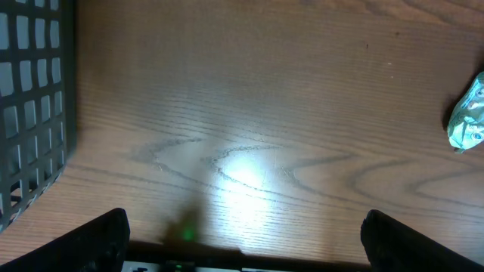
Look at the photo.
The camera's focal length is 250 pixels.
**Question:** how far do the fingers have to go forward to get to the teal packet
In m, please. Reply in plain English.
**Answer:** In the pointing direction, the distance still to close between the jaws and the teal packet is 0.206m.

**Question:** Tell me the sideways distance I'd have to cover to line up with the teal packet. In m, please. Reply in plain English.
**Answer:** The left/right gap between the gripper fingers and the teal packet measures 0.273m to the right.

